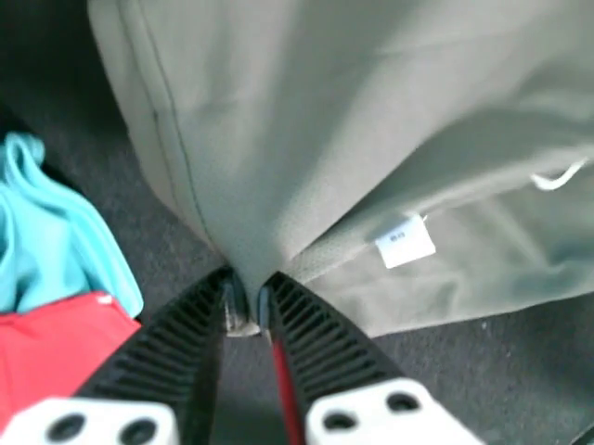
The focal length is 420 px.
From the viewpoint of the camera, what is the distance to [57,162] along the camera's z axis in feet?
0.582

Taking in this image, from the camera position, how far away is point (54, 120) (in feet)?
0.560

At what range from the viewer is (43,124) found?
17.2 centimetres

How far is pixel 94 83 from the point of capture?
0.166 m

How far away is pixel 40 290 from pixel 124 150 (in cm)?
7.8

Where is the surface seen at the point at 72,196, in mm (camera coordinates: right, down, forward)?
(-90, -9, 178)

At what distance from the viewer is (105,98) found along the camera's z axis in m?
0.167

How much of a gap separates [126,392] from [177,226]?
112 millimetres

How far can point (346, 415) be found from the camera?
0.081 metres

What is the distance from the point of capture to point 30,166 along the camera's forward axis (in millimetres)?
173

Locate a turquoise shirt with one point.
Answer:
[46, 241]

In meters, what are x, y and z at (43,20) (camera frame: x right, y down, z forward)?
(-0.090, -0.073, 0.156)

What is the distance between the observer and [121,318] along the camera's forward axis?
7.95 inches
